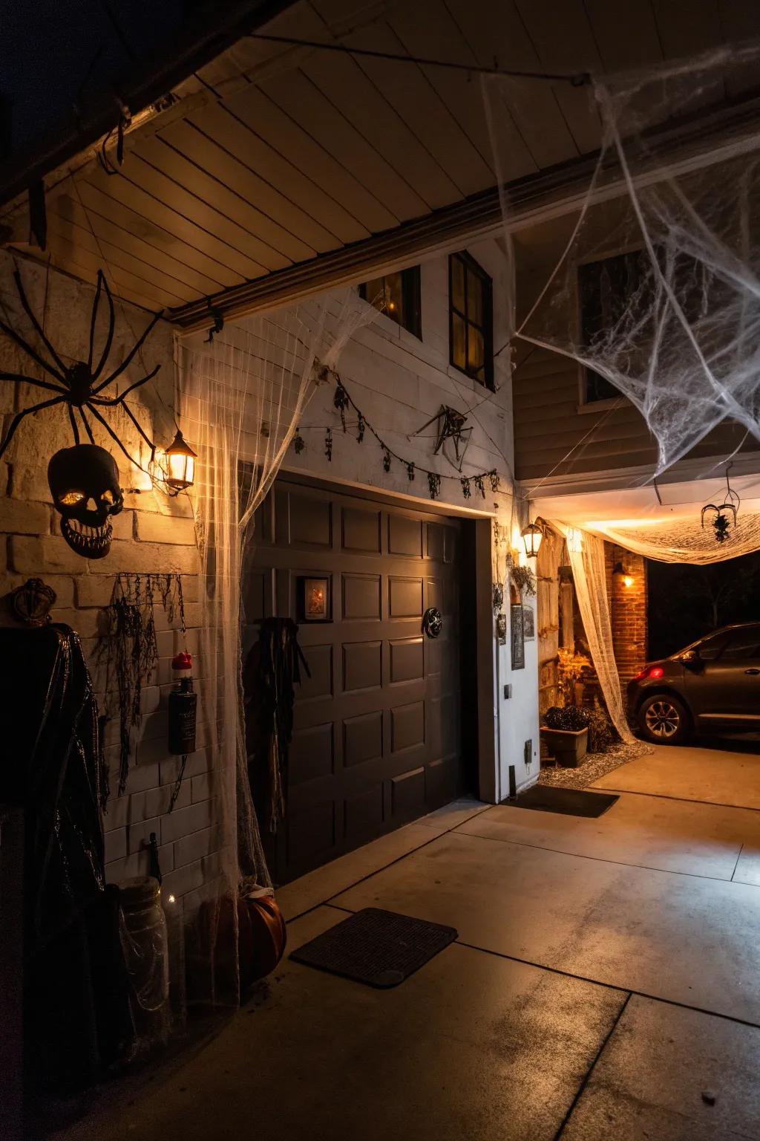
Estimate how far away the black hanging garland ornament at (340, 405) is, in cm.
470.3
